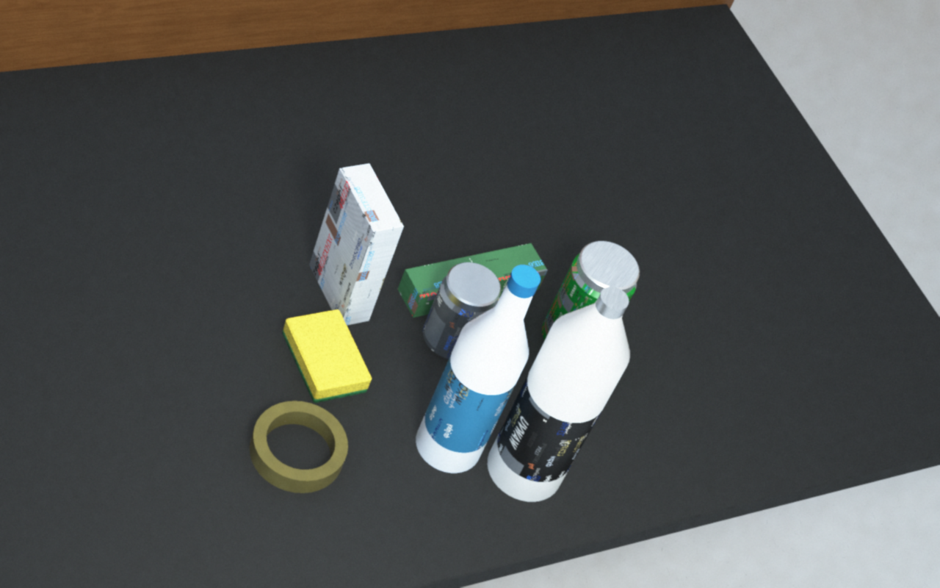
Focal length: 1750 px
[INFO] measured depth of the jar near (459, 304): 7 feet
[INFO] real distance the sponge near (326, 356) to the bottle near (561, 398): 1 foot
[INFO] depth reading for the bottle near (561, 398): 6 feet
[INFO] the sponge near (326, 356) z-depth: 6 feet
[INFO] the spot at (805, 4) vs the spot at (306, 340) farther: The spot at (805, 4)
